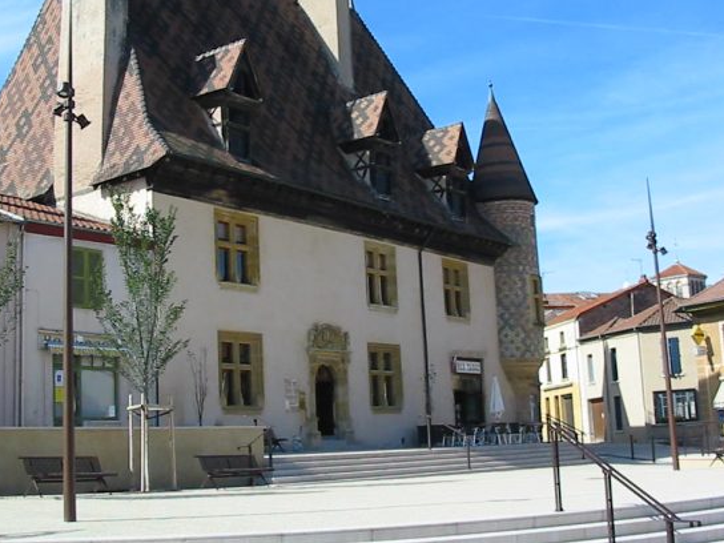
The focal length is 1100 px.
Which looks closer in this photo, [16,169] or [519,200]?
[16,169]

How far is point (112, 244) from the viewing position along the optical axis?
25858 millimetres

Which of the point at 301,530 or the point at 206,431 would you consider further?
the point at 206,431

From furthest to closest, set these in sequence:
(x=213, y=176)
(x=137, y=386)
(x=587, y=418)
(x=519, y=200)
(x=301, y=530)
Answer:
(x=587, y=418)
(x=519, y=200)
(x=213, y=176)
(x=137, y=386)
(x=301, y=530)

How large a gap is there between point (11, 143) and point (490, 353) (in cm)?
1806

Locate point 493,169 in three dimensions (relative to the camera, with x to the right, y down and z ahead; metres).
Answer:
(4.90, -3.81, 41.31)

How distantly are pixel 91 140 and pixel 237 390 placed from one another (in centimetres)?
758

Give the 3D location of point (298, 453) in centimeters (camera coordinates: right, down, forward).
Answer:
(-161, 461, 2792)

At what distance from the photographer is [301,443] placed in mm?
30000

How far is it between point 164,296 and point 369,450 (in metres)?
9.66

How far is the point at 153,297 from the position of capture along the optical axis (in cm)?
2259

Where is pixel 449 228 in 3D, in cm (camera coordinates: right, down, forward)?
(295, -147, 3740)

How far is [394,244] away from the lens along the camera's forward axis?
3562cm

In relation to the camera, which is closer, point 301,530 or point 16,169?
point 301,530

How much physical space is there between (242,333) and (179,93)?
6.72 meters

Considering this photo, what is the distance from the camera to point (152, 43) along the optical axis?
98.3 ft

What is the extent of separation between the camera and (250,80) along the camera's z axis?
101ft

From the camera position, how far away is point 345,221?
33.5m

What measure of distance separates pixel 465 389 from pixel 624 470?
1300 cm

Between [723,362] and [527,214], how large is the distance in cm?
896

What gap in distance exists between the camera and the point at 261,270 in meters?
30.1

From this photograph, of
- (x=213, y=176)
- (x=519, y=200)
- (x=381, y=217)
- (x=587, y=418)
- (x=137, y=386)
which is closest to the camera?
(x=137, y=386)

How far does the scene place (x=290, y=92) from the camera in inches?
1375
